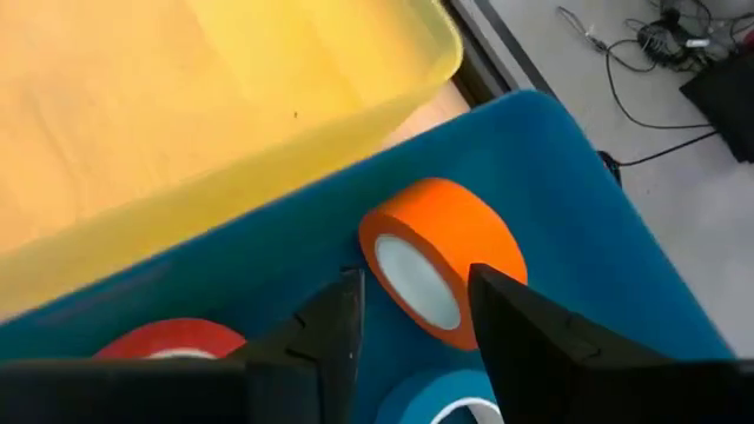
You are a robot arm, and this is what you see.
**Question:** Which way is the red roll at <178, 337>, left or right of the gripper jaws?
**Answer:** left

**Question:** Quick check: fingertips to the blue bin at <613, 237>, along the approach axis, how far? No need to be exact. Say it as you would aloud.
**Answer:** four centimetres

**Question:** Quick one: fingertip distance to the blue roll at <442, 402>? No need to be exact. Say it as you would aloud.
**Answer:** five centimetres

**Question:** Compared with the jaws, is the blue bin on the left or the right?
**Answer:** right

